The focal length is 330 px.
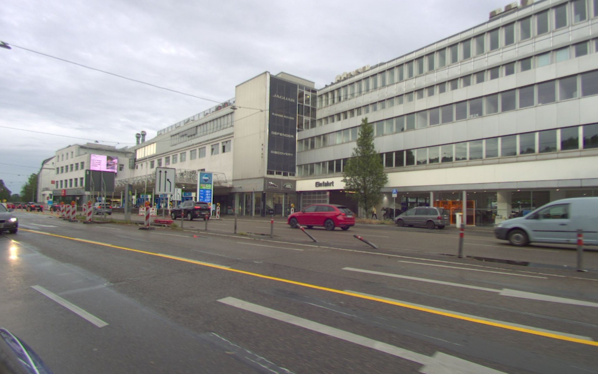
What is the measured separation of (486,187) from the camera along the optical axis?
27410 millimetres

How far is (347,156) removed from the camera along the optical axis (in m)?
39.7

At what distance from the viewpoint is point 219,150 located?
176 ft

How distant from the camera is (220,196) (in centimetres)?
5896

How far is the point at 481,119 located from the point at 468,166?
153 inches

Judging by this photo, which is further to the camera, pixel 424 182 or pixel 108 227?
pixel 424 182

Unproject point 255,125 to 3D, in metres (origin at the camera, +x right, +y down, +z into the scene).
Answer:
(-6.08, -8.31, 45.93)

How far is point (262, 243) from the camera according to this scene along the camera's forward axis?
11863 mm

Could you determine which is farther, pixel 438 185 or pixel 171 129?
pixel 171 129

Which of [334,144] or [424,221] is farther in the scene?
[334,144]

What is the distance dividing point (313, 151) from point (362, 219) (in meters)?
27.3

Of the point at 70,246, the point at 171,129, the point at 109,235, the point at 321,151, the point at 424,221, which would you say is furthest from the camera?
the point at 171,129

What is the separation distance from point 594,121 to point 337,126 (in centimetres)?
2414

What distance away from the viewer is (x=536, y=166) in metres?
24.8

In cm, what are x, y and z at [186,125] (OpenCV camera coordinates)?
(-2195, -1170, 6443)

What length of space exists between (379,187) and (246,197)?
27.3m

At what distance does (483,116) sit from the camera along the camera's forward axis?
104 ft

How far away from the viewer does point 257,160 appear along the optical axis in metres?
45.0

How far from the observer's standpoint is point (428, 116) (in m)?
32.1

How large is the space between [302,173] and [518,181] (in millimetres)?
27813

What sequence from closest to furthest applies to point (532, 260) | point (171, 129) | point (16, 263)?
point (16, 263), point (532, 260), point (171, 129)

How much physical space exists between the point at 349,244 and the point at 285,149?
115 ft

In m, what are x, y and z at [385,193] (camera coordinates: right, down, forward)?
(8.43, 0.64, 32.62)
